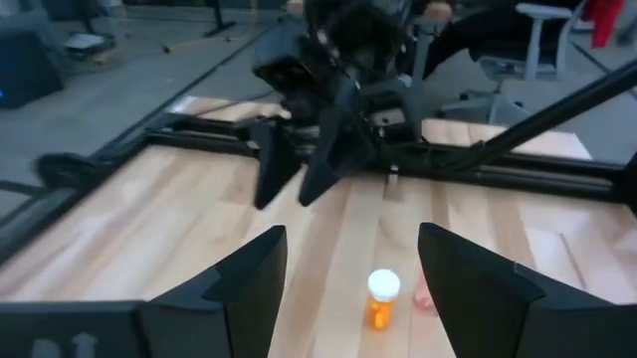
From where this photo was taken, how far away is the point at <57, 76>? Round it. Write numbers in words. Two hundred sixty-nine centimetres.
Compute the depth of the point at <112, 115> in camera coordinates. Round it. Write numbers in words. Two hundred forty centimetres.
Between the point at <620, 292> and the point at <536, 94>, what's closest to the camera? The point at <620, 292>.
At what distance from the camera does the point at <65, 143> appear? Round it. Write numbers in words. Two hundred ten centimetres.
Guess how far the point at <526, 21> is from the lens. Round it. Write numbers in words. One hundred sixty-five centimetres.
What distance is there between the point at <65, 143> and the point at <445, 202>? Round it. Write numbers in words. Two hundred fifty-one centimetres.
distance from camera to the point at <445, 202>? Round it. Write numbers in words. Forty-three centimetres.
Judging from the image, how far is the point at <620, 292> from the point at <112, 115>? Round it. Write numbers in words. Two hundred eighty-six centimetres.
